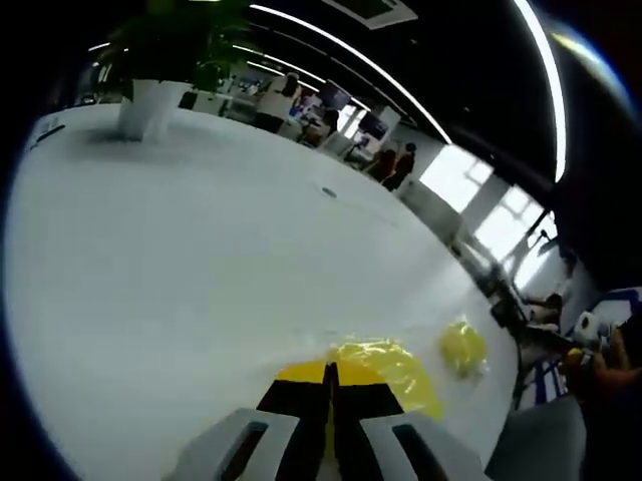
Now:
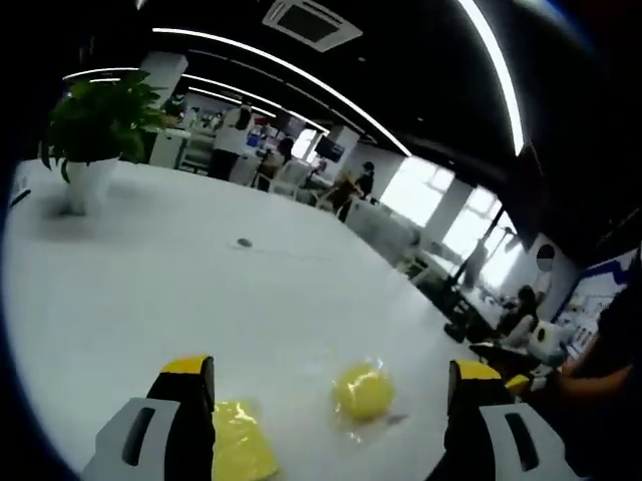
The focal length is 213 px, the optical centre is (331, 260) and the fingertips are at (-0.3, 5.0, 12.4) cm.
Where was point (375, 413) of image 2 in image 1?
[472, 367]
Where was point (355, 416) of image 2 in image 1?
[461, 367]
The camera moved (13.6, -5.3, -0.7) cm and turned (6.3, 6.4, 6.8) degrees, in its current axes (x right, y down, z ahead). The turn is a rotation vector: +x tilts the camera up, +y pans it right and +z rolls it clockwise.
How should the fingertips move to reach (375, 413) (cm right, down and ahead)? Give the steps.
Match in image 1: (472, 367)
Lens distortion: too large to triangulate
Estimated depth ≈ 22.3 cm
Right of the camera ≈ 5.8 cm
Down from the camera ≈ 20.1 cm
Offset = (right, down, depth) − fingertips = (5.8, 20.1, 22.3) − (-0.3, 5.0, 12.4) = (6.1, 15.1, 9.9) cm
Between the fingers? no
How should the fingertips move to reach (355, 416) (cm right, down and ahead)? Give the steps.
Match in image 1: (461, 367)
Lens distortion: too large to triangulate
Estimated depth ≈ 22.8 cm
Right of the camera ≈ 3.2 cm
Down from the camera ≈ 20.9 cm
Offset = (right, down, depth) − fingertips = (3.2, 20.9, 22.8) − (-0.3, 5.0, 12.4) = (3.5, 15.9, 10.4) cm
Between the fingers? no
